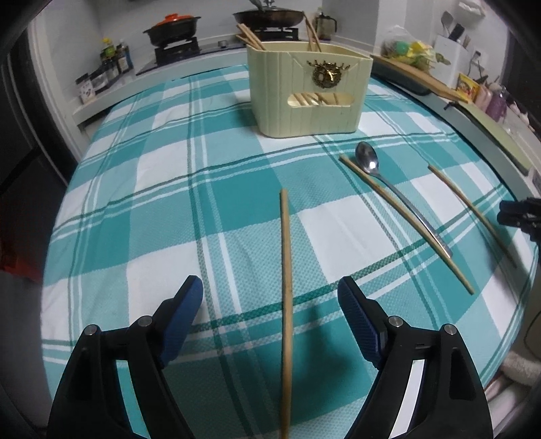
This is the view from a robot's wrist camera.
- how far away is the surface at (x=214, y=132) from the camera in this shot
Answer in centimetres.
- 28.4 centimetres.
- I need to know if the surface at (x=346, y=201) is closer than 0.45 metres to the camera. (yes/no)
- Yes.
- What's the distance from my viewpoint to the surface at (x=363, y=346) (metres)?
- 0.074 metres.
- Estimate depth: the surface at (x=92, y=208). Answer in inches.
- 8.3 inches.
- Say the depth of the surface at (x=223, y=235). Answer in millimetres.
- 185 millimetres.
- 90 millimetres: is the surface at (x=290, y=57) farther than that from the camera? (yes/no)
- Yes.
